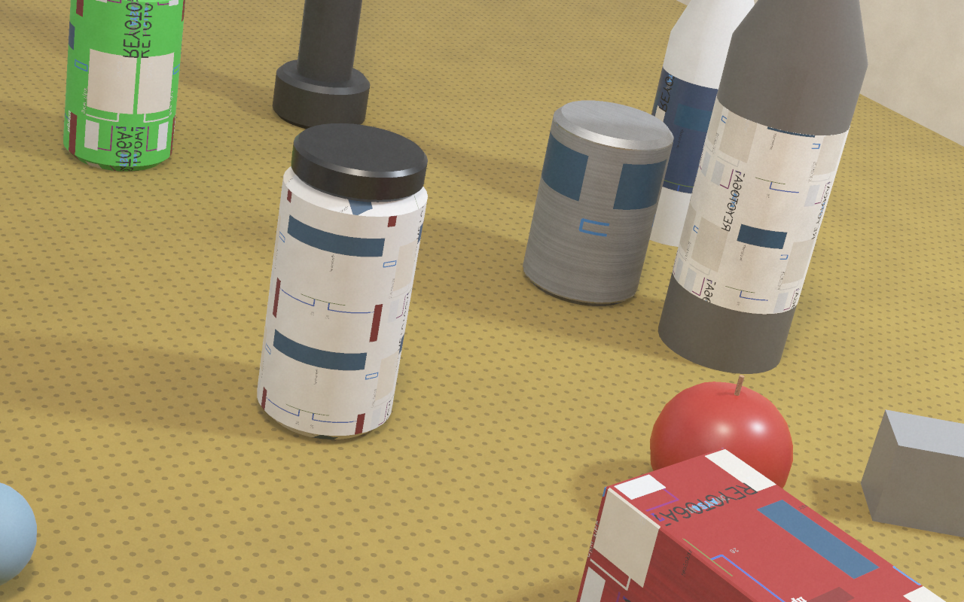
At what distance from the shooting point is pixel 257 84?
1.182 m

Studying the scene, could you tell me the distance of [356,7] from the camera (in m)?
1.092

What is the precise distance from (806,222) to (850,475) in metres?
0.146

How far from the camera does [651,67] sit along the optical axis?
55.77 inches

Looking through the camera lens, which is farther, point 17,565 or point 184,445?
point 184,445

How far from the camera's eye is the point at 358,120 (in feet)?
3.688

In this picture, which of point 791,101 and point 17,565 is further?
point 791,101

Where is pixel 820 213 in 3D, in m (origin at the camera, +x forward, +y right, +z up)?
(0.847, 0.191, 0.050)

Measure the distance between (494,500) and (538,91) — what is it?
642 millimetres

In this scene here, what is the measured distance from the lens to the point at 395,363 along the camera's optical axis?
734 mm

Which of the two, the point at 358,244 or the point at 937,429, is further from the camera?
the point at 937,429

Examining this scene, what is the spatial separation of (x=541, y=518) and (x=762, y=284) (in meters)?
0.225

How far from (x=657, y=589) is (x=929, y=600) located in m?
0.103

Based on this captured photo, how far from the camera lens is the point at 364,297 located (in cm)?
69.6

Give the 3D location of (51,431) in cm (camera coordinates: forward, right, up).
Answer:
(70.0, -20.1, -6.1)

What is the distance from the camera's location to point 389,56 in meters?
1.305

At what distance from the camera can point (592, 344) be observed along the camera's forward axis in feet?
2.877
